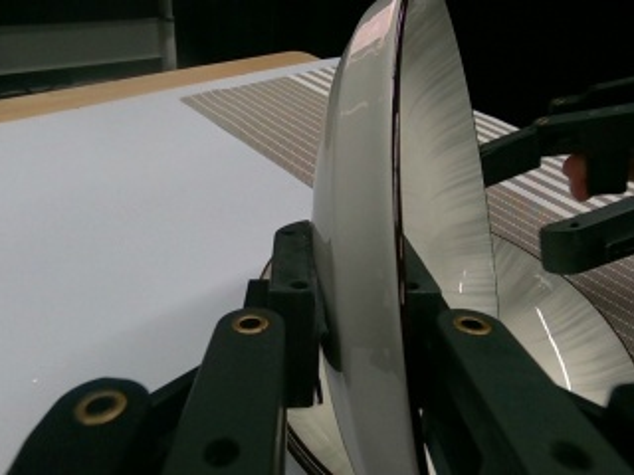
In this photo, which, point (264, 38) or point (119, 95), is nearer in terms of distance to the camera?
point (119, 95)

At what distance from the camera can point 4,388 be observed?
189mm

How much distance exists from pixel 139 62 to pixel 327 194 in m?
1.845

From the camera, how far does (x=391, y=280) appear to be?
0.075 m

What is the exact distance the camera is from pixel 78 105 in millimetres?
419

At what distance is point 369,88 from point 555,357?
8.12 inches

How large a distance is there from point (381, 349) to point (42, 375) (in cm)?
19.3

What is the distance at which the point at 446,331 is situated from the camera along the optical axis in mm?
73

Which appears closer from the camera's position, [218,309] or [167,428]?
[167,428]

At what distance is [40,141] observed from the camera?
34.8 cm

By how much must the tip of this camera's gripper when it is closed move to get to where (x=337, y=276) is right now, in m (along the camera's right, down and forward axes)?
(0.000, 0.000, -0.034)

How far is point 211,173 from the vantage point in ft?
1.149

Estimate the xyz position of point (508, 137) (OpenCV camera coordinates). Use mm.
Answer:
(102, -54, 235)

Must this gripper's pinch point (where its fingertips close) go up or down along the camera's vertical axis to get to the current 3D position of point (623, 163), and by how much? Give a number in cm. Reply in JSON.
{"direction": "up", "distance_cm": 4.4}

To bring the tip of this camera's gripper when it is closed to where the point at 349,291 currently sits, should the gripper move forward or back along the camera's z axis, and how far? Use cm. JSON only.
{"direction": "back", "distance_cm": 3.6}

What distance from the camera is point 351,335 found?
0.257 ft

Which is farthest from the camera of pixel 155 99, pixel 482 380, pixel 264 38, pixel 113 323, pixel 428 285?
pixel 264 38

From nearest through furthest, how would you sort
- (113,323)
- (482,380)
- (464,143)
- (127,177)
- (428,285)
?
(482,380) < (428,285) < (464,143) < (113,323) < (127,177)

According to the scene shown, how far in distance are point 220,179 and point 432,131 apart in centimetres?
19.8

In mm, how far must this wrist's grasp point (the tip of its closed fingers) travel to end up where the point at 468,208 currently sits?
128

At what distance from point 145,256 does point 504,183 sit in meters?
0.320

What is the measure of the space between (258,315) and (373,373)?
23mm

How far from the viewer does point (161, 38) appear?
1.645m

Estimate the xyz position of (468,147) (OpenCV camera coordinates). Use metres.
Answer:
(0.071, -0.042, 0.206)

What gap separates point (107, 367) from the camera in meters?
0.206

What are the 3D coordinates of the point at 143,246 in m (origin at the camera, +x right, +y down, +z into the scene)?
(-0.113, 0.006, 0.274)

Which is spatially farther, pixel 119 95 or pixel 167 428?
pixel 119 95
